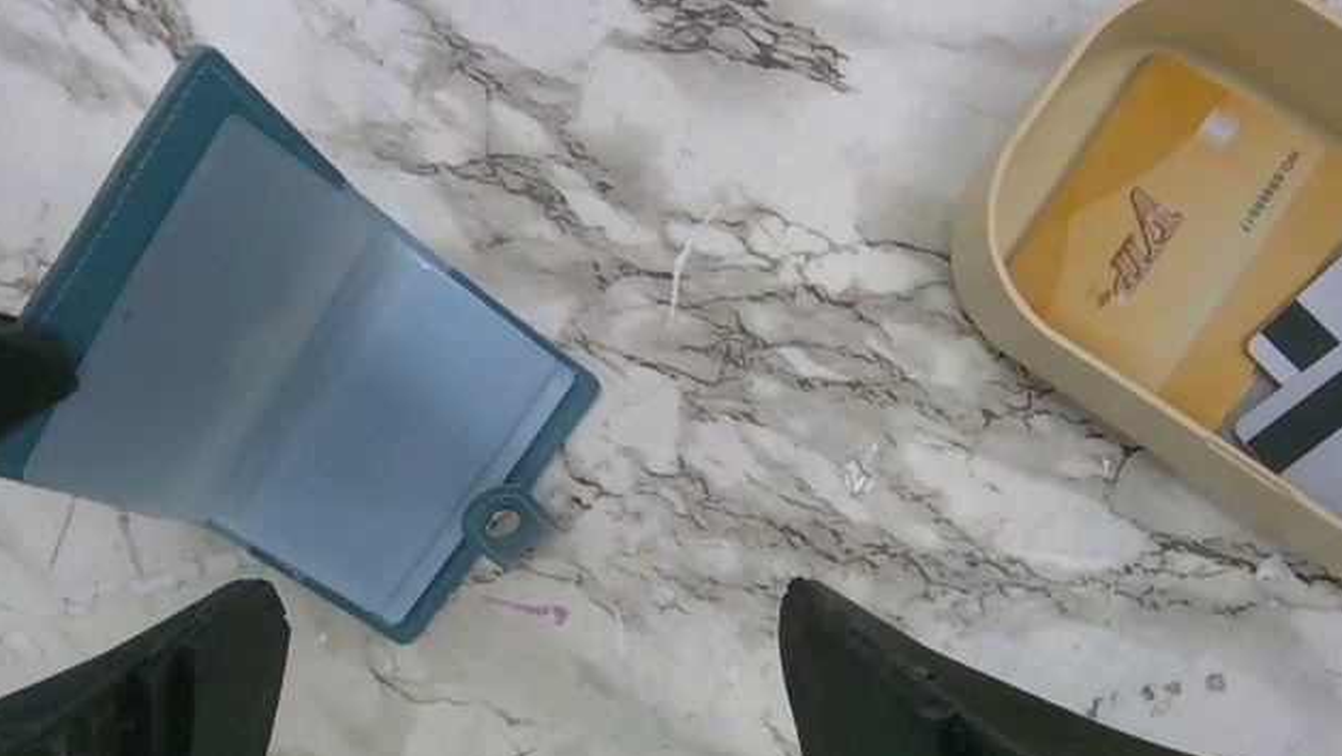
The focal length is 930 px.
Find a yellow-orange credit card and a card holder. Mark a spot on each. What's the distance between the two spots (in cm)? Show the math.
Yellow-orange credit card: at (1206, 208), depth ≈ 25.8 cm
Card holder: at (324, 407), depth ≈ 26.9 cm
Gap across the image ≈ 25.6 cm
Depth gap = 26.9 - 25.8 = 1.1 cm
Distance = √(gap across the image² + depth gap²) = √(25.6² + 1.1²) = 25.6 cm
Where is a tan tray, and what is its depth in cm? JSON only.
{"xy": [1238, 22], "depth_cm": 23.9}
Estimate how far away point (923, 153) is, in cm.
27.5
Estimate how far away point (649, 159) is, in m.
0.283
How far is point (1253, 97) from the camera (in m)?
0.255
